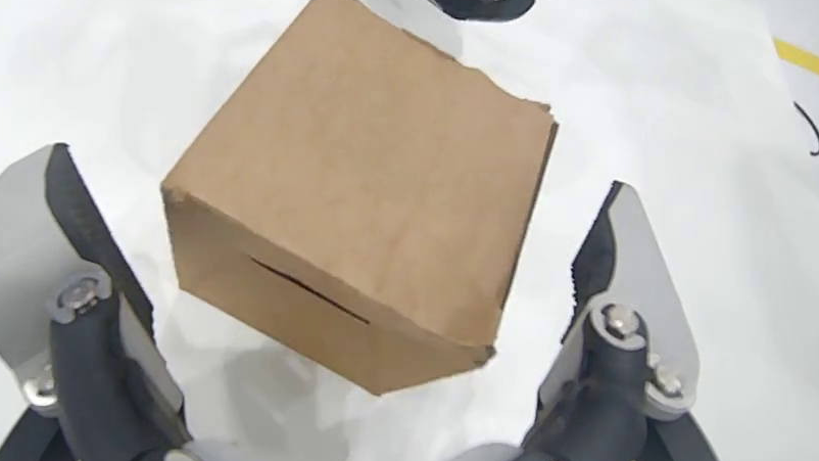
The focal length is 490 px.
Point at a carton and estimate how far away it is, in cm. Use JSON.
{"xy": [389, 148], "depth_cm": 12.3}
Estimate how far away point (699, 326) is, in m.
0.225
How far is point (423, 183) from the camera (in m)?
0.121
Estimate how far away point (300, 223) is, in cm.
10.8
